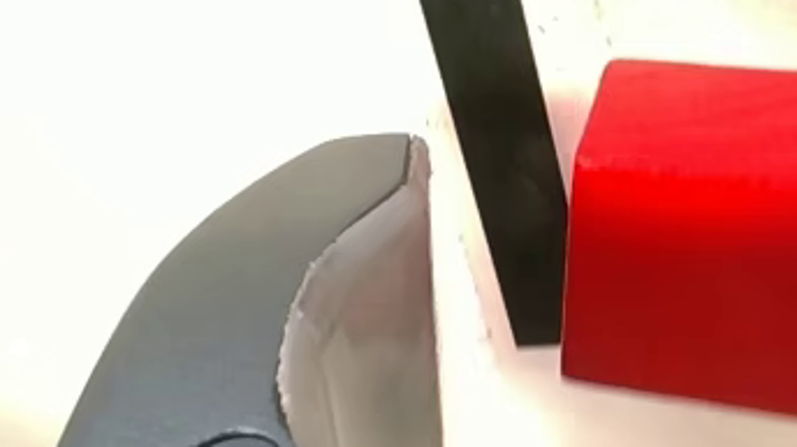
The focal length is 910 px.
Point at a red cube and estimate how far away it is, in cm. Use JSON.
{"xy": [719, 237], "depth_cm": 12.1}
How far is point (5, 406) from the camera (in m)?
0.263
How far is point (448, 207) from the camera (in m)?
0.182
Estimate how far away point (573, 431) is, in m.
0.203
